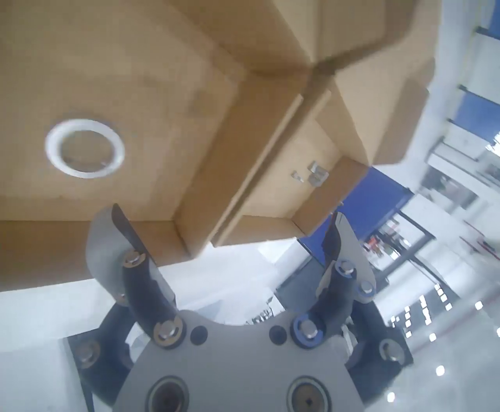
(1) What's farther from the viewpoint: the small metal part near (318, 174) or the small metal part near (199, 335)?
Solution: small metal part near (318, 174)
